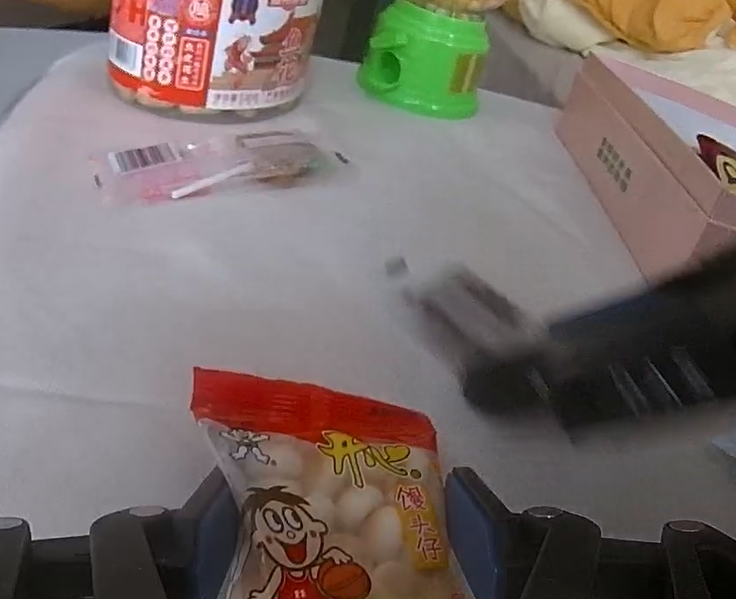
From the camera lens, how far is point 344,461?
144 mm

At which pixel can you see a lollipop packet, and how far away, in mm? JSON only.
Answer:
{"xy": [218, 166], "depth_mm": 280}

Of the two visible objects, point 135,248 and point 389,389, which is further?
point 135,248

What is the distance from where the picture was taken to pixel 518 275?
28.3cm

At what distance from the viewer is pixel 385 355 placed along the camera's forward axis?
22.1 cm

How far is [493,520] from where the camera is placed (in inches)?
4.19

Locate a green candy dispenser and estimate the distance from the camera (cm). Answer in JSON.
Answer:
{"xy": [430, 13], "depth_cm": 38.6}

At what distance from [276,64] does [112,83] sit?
9.5cm

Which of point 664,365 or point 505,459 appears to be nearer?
point 664,365

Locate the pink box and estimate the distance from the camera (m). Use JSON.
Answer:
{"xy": [644, 169], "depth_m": 0.328}

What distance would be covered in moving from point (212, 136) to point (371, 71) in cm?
14.2

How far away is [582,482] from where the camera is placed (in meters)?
0.195

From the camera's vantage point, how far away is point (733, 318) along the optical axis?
10.7cm

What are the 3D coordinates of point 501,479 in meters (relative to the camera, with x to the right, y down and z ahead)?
(0.040, 0.054, 0.189)

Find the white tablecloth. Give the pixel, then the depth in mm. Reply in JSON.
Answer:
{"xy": [77, 291], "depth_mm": 206}

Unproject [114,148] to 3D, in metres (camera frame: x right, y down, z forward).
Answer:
(-0.118, -0.072, 0.285)

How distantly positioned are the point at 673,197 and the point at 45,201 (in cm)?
28.9

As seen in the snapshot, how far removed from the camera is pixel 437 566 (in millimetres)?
130

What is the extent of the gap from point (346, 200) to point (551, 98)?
74.5cm

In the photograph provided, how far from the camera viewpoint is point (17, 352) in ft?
0.589

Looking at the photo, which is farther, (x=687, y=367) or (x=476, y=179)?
(x=476, y=179)
